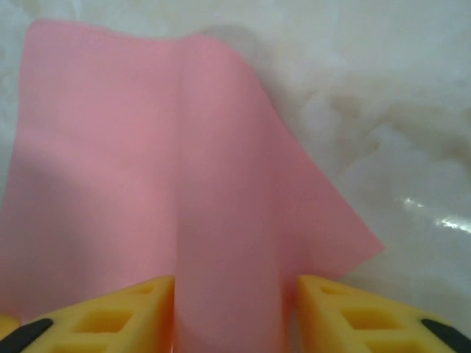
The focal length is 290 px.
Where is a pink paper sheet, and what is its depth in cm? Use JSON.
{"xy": [154, 150], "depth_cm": 10.9}
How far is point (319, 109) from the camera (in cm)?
9.1
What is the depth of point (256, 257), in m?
0.086
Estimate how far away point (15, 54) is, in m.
0.137
